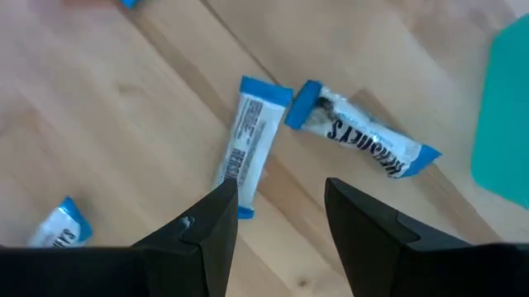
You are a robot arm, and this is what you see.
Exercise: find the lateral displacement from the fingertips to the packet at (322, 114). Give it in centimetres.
2.6 centimetres right, more or less.

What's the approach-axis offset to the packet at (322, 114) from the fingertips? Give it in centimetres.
Approx. 6.8 centimetres.

